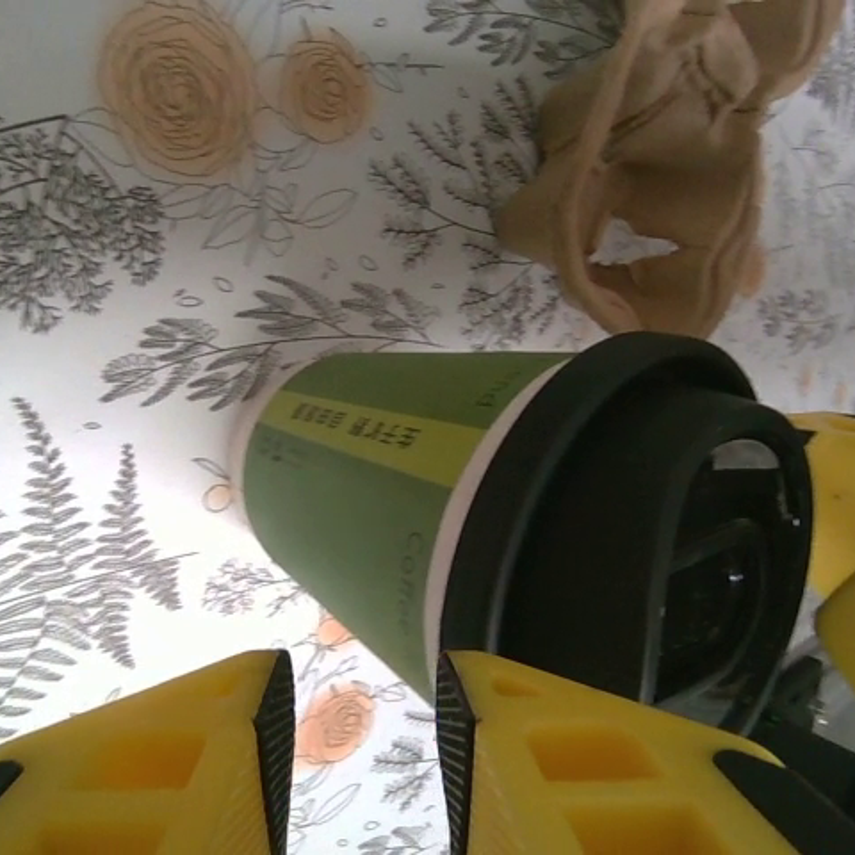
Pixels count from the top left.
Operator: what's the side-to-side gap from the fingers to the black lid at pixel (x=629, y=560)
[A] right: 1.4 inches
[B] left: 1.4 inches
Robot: [A] right: 1.4 inches
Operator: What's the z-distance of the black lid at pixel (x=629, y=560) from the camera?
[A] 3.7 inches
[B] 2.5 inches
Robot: [A] 3.7 inches
